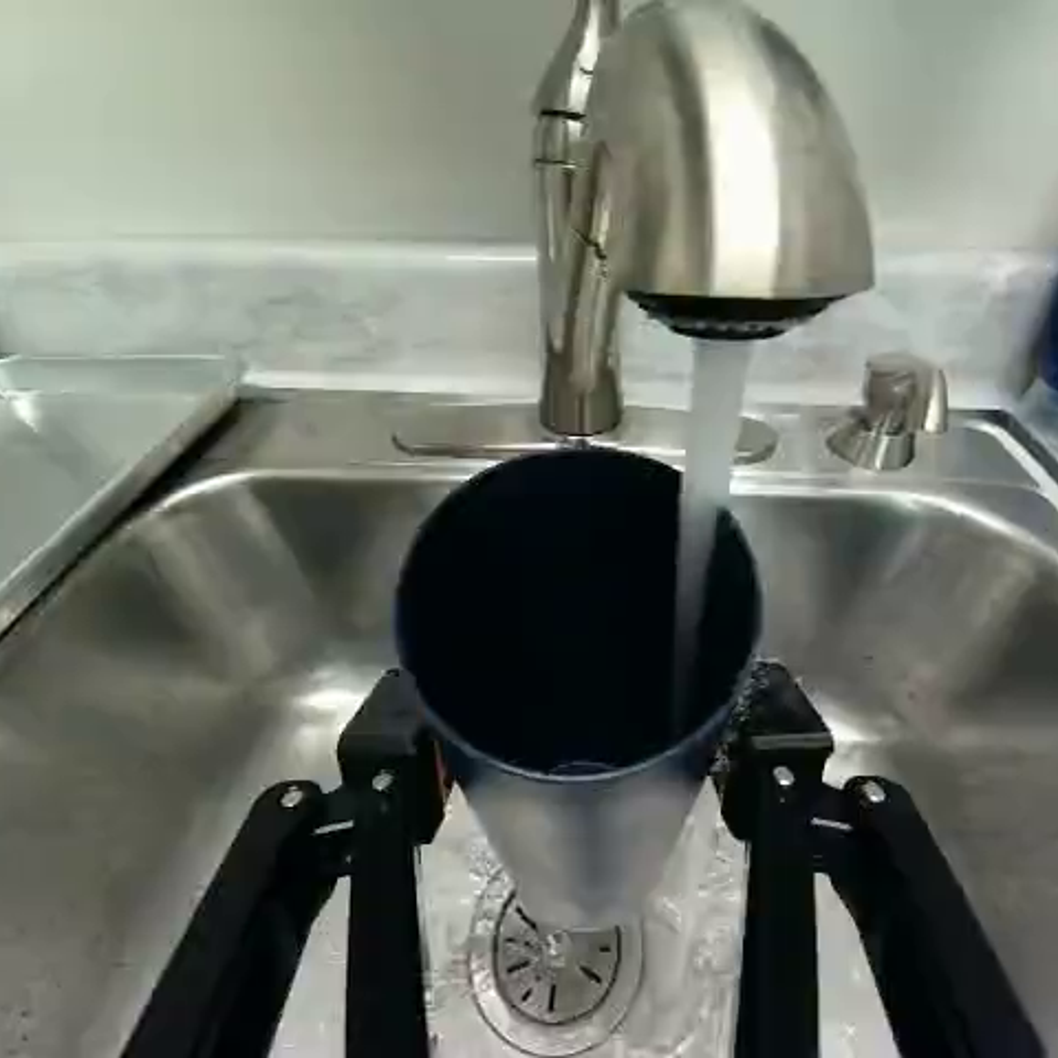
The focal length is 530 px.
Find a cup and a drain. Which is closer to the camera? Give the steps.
Cup: pixel (536, 596), depth ≈ 16.7 cm
Drain: pixel (554, 992), depth ≈ 32.8 cm
Compare the depths: 16.7 < 32.8
Closer to the camera: cup
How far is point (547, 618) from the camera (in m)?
0.173
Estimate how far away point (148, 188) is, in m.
0.367
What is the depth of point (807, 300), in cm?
9.2
